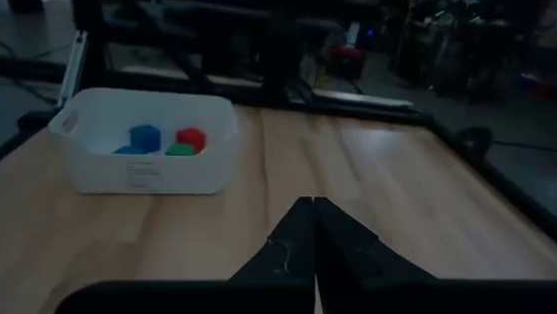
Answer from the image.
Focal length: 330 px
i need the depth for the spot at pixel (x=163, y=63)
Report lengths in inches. The camera is 32.1 inches from the spot at pixel (x=163, y=63).
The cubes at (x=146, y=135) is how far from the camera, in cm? It's 44.7 centimetres away.
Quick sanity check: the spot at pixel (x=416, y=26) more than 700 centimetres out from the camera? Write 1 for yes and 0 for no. 0
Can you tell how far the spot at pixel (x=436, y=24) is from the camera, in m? About 4.368 metres.
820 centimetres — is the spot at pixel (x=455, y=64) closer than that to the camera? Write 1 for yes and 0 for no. 1
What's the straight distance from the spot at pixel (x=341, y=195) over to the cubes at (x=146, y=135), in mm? I'd say 281 millimetres.
